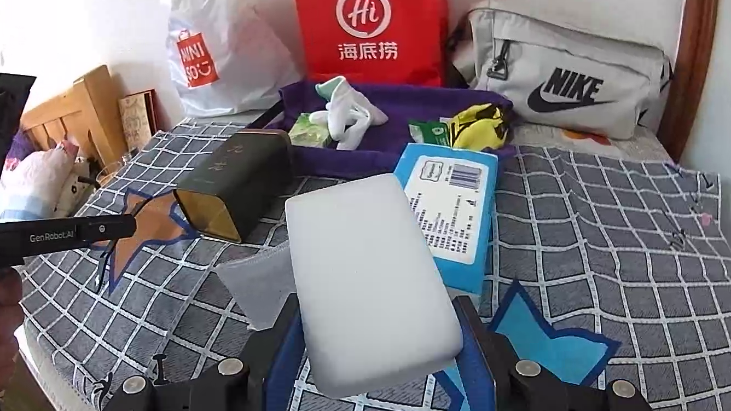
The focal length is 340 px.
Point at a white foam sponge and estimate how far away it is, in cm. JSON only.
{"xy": [379, 324], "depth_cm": 10.6}
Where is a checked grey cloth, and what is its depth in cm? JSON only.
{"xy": [620, 250], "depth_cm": 27.0}
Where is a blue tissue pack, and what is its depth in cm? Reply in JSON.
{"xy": [447, 183], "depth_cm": 27.4}
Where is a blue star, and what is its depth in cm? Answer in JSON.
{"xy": [574, 354], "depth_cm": 20.1}
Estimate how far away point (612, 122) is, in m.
0.42
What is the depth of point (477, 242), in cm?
22.6
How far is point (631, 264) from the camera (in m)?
0.26
